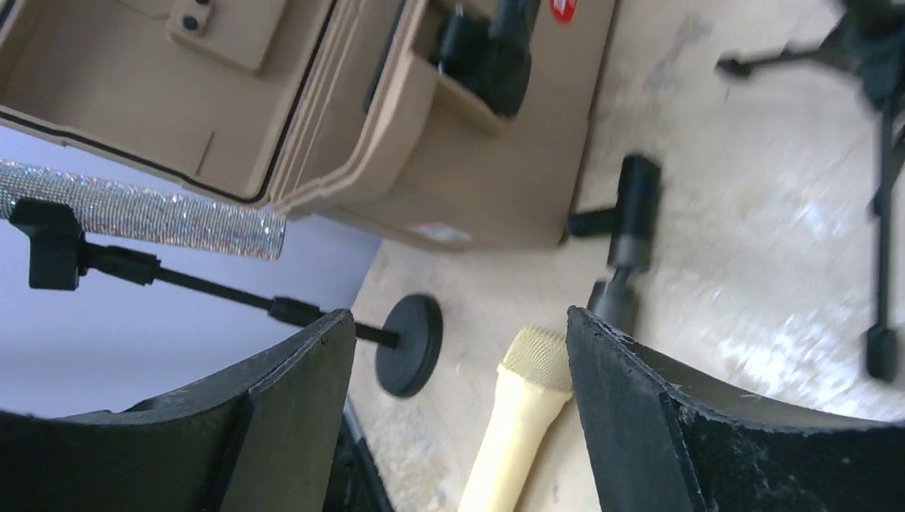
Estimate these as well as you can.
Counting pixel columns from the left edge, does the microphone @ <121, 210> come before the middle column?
Yes

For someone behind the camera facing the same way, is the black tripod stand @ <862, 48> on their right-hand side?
Yes

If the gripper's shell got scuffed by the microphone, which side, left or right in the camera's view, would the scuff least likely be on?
Right

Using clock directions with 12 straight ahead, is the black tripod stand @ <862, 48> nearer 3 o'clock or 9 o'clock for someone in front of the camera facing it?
9 o'clock

